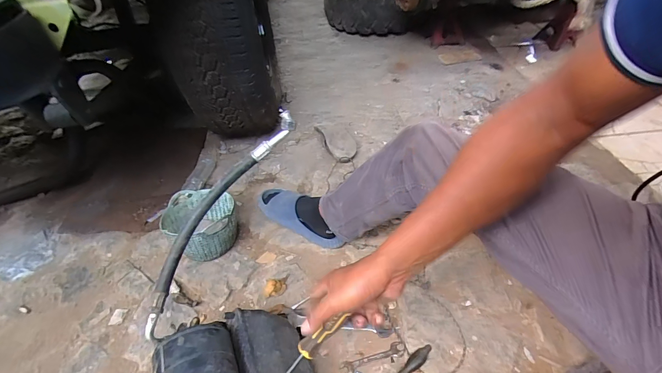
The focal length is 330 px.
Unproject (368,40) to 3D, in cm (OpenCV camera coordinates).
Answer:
(22.2, -86.5, 196.7)

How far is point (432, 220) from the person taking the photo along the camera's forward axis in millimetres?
380

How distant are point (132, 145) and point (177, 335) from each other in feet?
3.308

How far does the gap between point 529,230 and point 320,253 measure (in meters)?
0.578

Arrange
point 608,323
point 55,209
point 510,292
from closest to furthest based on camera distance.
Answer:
1. point 608,323
2. point 510,292
3. point 55,209

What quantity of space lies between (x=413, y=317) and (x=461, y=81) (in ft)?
3.741

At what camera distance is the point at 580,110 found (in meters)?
0.317

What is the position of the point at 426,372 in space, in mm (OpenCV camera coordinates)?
(199, 385, 690)

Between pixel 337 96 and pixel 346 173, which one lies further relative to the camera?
pixel 337 96

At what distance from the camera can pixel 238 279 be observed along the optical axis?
34.24 inches

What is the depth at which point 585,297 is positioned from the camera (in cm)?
38.9

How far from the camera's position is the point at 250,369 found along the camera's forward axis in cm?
54.0

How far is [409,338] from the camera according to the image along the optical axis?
2.429 feet

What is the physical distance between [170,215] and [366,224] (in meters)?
0.548

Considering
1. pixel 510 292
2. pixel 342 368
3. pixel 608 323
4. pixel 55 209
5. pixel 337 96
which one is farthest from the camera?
pixel 337 96

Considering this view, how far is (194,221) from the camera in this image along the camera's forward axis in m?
0.602

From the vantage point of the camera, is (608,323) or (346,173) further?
(346,173)

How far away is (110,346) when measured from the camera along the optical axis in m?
0.761

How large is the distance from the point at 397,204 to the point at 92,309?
0.797 metres

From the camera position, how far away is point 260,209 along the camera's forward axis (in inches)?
39.16

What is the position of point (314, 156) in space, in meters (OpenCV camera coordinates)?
(-0.060, -0.111, 1.223)

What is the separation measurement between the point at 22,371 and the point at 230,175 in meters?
0.664

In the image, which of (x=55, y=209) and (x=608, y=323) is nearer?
(x=608, y=323)
